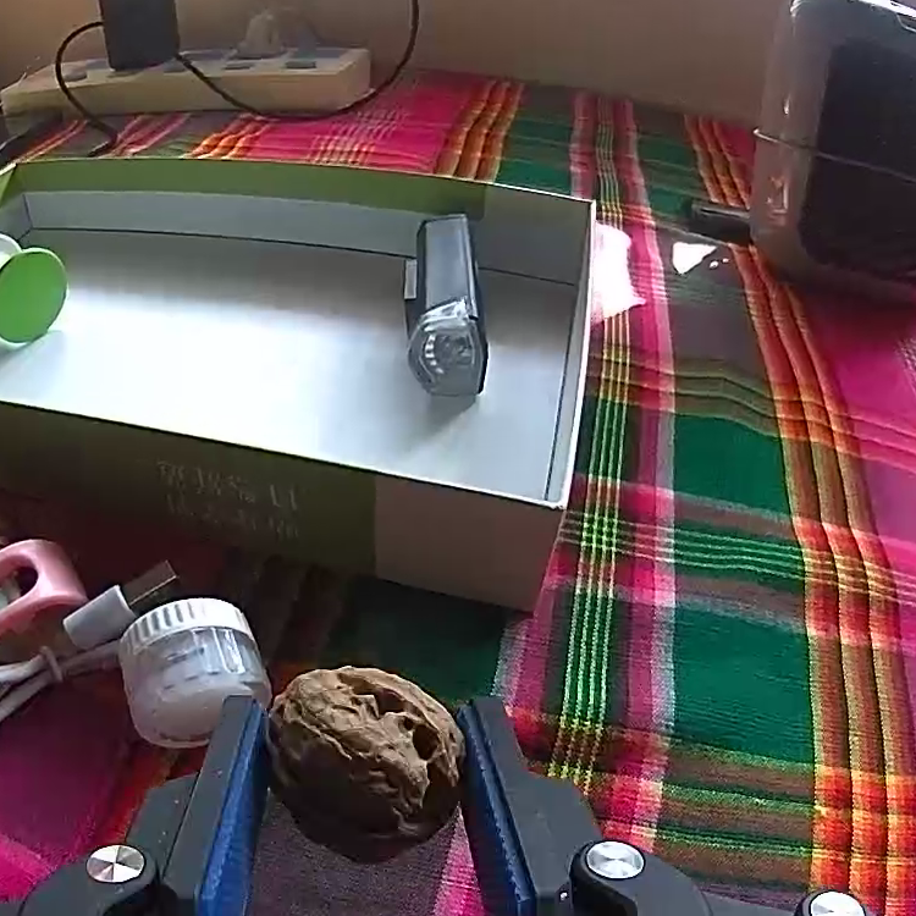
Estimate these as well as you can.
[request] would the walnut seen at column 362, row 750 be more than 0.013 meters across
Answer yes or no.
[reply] yes
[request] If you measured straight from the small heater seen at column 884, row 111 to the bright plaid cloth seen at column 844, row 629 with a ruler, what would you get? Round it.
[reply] 0.21 meters
